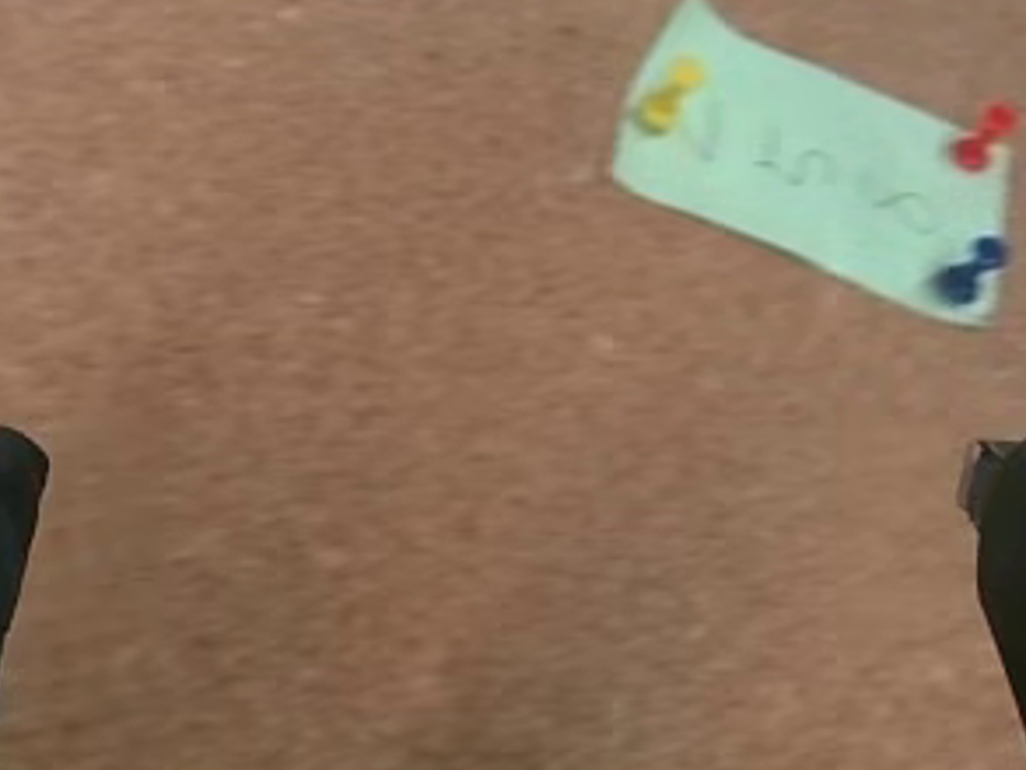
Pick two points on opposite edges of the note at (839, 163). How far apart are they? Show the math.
Real size ≈ 7.7 cm
Edges: (630, 84), (1006, 227)
Size in the image = sqrt((1006 - 630)^2 + (227 - 84)^2) = 402 px
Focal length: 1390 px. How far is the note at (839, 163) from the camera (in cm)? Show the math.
Distance from the camera = focal length * real size / size in the image = 1390 * 7.7 / 402 = 26.6 cm
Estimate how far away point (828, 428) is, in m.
0.231
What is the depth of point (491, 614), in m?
0.203
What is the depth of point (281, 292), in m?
0.224
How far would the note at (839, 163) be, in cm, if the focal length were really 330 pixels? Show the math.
Distance from the camera = focal length * real size / size in the image = 330 * 7.7 / 402 = 6.3 cm
